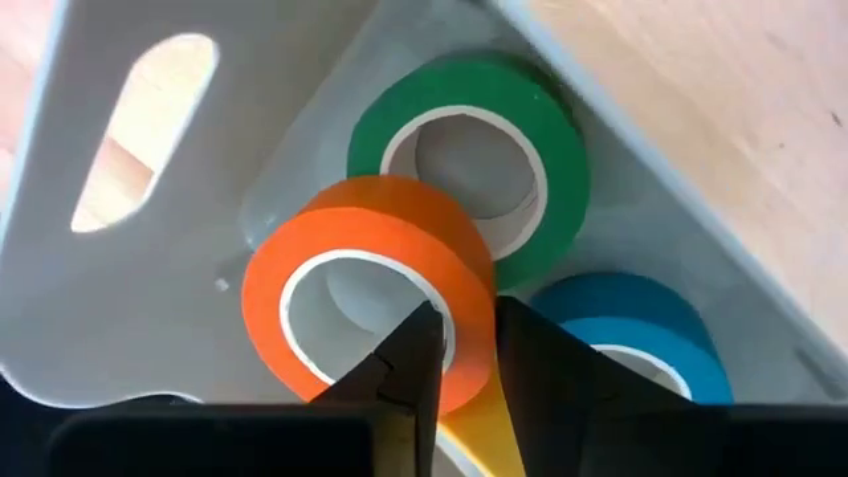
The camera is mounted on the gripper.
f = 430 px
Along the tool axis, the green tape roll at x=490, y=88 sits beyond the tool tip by 1.4 centimeters.
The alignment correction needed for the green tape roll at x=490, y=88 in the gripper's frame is 0.5 centimeters right and 5.4 centimeters up.
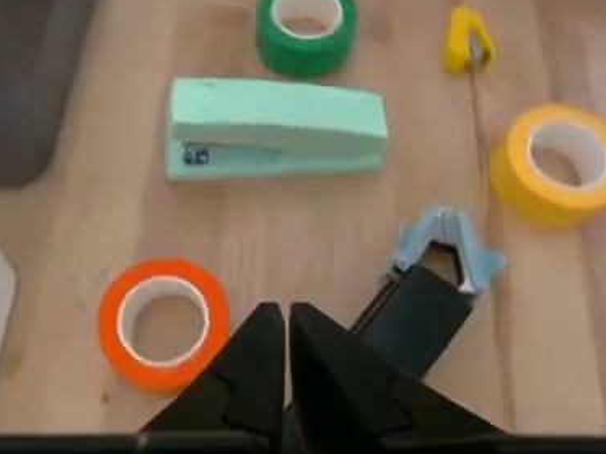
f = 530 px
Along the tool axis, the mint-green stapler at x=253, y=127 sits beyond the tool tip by 16.3 centimeters.
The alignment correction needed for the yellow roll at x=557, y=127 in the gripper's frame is 16.2 centimeters right and 1.1 centimeters up.
